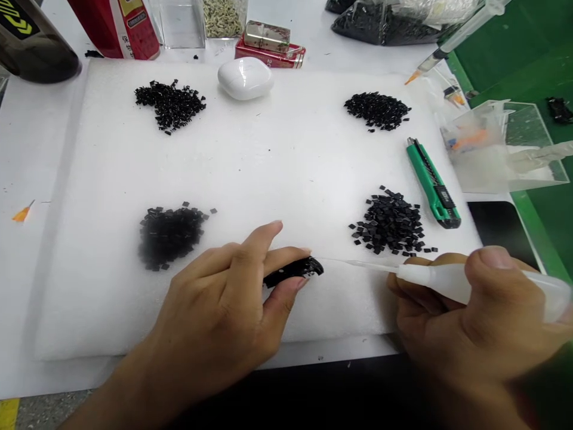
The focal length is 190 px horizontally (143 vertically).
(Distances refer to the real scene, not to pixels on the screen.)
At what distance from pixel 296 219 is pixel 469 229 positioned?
7.63 inches

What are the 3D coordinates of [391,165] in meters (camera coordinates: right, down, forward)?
(0.114, -0.074, 0.244)

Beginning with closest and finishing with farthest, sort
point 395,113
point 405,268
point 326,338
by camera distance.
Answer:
point 405,268 → point 326,338 → point 395,113

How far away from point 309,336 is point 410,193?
214 millimetres

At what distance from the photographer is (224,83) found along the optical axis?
0.621 feet

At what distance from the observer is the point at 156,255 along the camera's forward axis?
0.138 metres

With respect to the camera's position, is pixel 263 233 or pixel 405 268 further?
pixel 405 268

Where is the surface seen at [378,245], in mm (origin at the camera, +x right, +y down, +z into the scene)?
(86, 40, 209)

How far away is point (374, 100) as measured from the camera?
0.247 meters

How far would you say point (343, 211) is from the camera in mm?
209

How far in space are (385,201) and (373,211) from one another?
0.074 ft

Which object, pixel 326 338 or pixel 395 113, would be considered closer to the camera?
pixel 326 338

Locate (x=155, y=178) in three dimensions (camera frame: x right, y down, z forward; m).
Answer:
(-0.128, -0.048, 0.158)

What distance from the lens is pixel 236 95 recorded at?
0.197 meters

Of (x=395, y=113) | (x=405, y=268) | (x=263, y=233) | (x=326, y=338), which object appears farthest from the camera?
(x=395, y=113)

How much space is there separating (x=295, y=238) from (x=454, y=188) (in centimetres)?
20.6

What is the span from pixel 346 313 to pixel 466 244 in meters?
0.164

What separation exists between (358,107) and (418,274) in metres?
0.243

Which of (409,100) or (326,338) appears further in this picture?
(409,100)

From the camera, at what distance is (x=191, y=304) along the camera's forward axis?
0.329ft

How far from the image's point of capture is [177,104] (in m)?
0.174

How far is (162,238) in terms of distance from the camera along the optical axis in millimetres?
139

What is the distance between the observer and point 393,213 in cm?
21.6
